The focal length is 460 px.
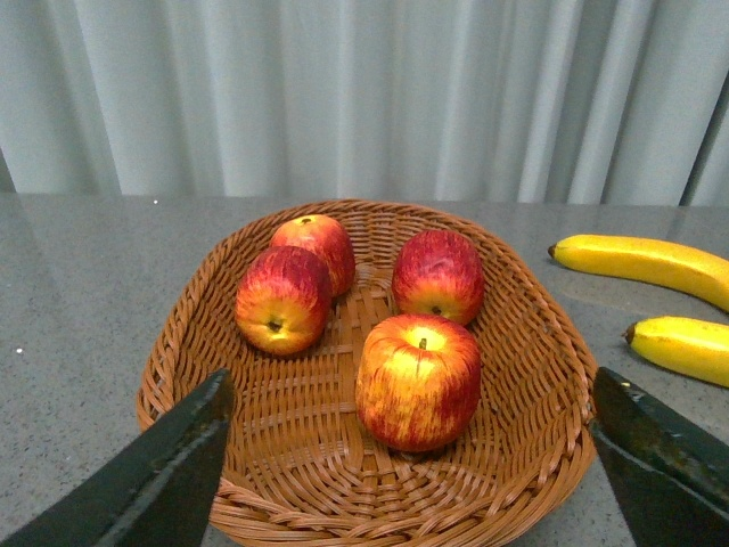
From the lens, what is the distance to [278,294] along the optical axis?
0.953 feet

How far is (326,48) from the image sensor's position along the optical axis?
56.8 centimetres

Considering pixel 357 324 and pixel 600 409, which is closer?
pixel 600 409

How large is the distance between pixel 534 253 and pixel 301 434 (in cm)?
35.4

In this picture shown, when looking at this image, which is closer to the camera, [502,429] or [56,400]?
[502,429]

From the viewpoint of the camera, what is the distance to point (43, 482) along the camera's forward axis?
0.817 feet

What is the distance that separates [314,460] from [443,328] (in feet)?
0.33

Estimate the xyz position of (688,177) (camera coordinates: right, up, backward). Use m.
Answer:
(0.461, 0.147, -0.640)

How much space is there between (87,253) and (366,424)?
1.323 feet

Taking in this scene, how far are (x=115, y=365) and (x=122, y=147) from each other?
1.319ft

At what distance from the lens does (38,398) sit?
0.998 ft

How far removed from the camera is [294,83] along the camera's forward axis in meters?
0.61

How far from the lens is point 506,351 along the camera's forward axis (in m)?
0.30

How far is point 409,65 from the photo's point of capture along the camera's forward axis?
593 millimetres

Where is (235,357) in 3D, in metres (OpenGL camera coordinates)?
(-0.087, -0.052, -0.306)

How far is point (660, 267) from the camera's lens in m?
0.44

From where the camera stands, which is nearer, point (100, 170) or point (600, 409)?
point (600, 409)
